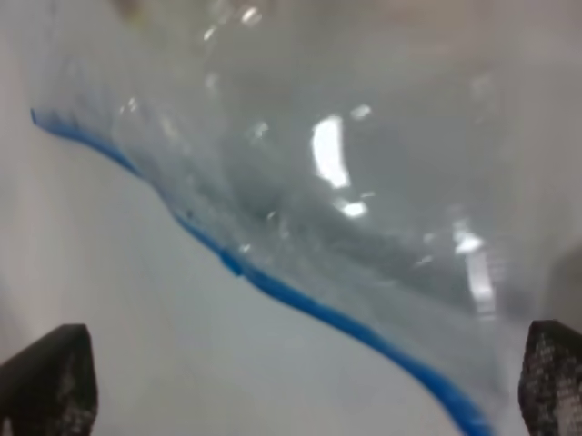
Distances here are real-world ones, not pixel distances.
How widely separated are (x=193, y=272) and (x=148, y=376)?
3.93 inches

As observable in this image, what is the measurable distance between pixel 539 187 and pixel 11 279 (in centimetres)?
46.6

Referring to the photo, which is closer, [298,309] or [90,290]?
[298,309]

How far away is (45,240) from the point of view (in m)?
0.406

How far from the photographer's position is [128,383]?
357 millimetres

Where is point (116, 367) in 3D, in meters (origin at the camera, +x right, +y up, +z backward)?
(-0.115, -0.097, -0.364)

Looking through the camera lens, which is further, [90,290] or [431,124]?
[90,290]

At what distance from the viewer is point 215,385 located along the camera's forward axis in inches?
11.07

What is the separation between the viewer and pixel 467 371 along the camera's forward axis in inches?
6.61

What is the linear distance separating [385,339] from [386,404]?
25 millimetres

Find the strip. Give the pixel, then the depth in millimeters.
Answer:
(272,286), 228 millimeters

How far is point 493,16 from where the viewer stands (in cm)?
13.9

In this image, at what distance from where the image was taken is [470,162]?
0.495 feet

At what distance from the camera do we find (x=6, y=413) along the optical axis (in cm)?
9.2

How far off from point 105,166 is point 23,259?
18.8 centimetres

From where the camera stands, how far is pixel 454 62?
0.487 feet

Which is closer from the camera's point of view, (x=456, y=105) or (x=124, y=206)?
(x=456, y=105)

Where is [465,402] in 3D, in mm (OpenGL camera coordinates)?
(53, -57, -171)
